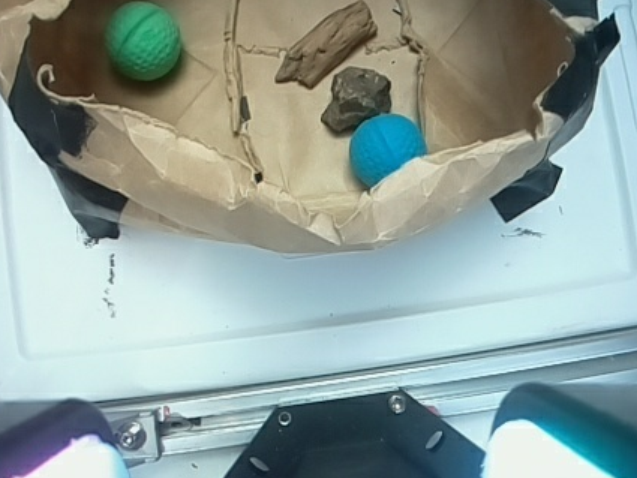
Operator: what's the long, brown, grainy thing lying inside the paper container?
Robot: it looks like a small piece of wood or driftwood.
Operator: Estimate the distance from the camera to the spot at (189, 400). (in centimetres)
Robot: 27.1
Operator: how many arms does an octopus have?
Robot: an octopus has eight arms.
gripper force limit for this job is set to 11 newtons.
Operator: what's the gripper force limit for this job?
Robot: the gripper force limit is 11 newtons.
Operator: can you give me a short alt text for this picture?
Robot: a taped brown paper container on a white surface holds two textured balls, a rock and a piece of wood.
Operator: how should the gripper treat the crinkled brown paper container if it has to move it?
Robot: gently, so it doesn't tear
